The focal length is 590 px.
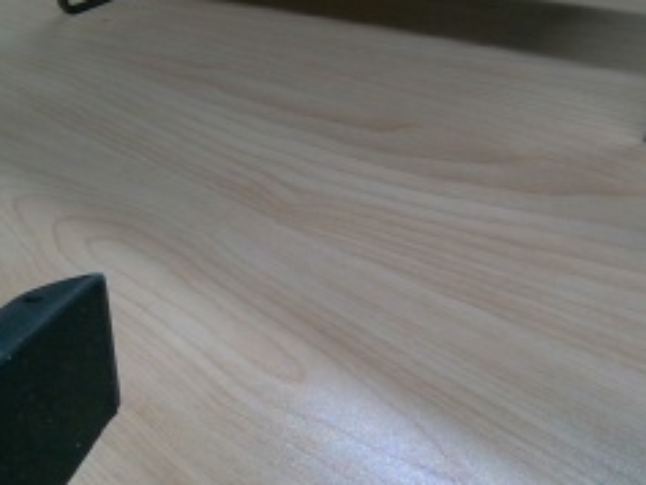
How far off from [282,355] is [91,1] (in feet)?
1.145

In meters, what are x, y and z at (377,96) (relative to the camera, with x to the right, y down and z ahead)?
(0.025, -0.065, 0.266)

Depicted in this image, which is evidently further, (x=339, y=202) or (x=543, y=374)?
(x=339, y=202)

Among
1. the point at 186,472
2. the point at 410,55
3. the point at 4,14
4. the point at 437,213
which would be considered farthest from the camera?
the point at 4,14

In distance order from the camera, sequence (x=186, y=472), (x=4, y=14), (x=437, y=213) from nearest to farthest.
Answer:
(x=186, y=472)
(x=437, y=213)
(x=4, y=14)

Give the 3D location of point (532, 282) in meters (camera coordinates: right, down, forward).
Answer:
(0.060, 0.011, 0.166)

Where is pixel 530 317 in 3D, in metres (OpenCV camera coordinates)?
(0.055, 0.020, 0.156)

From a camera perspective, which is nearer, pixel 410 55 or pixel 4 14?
pixel 410 55

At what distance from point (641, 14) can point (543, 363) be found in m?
0.258

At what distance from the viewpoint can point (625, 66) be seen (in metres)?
0.266

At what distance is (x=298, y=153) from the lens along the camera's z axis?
23.3 cm

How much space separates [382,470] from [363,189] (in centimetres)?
10.8

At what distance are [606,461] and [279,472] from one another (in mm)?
70

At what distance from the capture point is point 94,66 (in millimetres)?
323

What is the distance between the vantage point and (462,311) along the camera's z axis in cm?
16.0

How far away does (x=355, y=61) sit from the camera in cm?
29.9

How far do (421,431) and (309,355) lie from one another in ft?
0.117

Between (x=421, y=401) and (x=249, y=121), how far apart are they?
160mm

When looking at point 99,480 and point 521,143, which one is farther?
point 521,143

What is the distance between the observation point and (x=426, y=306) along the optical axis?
0.534ft

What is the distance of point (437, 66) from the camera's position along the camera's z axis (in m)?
0.285

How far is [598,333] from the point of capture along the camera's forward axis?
14.9 cm

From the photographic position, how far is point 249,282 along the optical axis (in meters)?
0.178
